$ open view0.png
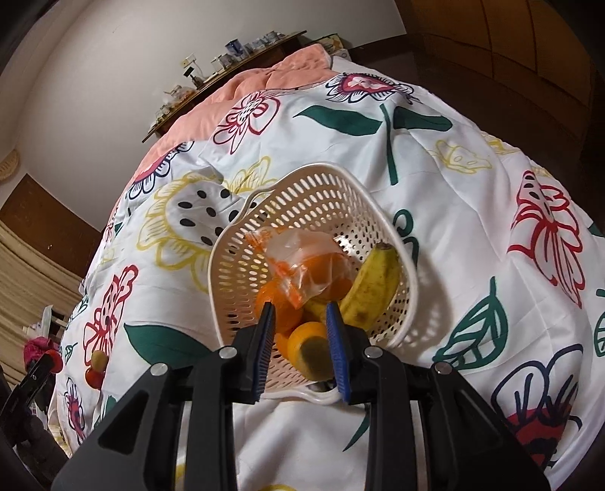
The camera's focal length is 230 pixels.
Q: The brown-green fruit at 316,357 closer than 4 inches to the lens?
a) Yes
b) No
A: b
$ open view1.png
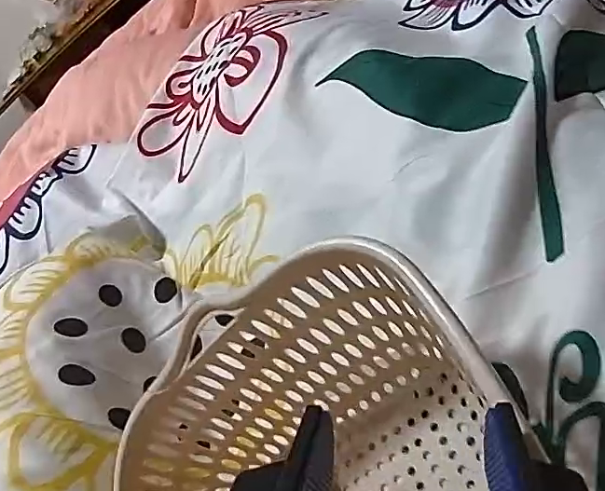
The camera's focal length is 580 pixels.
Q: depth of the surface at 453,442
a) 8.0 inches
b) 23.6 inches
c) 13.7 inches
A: a
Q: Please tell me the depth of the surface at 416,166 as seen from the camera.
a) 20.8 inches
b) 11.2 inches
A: b
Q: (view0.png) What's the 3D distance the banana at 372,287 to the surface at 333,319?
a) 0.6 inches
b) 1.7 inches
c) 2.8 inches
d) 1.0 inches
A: b
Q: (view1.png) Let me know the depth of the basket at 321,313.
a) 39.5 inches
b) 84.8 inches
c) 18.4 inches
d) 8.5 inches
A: d
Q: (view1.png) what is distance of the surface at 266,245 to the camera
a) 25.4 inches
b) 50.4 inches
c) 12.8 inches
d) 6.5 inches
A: c
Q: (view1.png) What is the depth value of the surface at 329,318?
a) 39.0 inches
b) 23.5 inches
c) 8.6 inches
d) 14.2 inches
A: c
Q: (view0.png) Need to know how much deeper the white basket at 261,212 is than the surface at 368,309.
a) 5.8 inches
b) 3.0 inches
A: b
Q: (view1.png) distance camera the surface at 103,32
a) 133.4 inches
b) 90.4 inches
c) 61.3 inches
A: b
